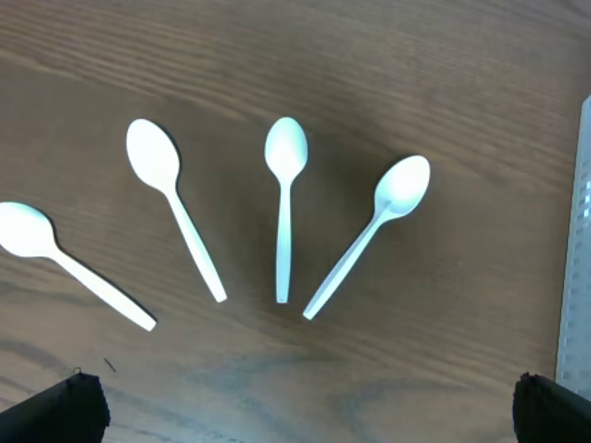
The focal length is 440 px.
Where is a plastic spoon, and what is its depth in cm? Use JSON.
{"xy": [288, 142], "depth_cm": 38.2}
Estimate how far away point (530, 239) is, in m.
0.380
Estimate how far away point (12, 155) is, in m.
0.368
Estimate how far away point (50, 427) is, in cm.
7.7
